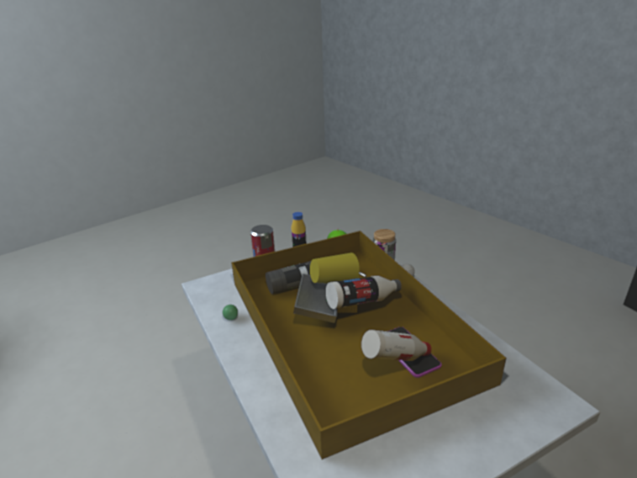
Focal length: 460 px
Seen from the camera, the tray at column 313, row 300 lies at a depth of 44.2 inches.
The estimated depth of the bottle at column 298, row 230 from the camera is 53.3 inches.
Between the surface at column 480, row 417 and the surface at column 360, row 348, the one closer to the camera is the surface at column 480, row 417.
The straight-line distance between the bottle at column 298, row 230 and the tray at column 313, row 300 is 11.7 inches.
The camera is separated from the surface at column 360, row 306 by 46.0 inches.
